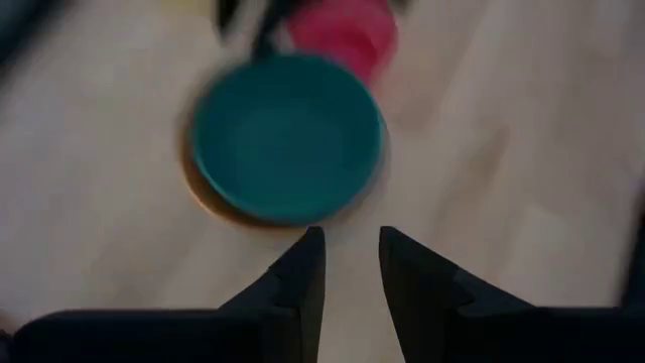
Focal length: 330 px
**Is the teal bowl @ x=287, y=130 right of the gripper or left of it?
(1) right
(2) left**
(2)

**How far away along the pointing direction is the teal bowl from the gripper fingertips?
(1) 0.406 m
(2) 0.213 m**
(2)

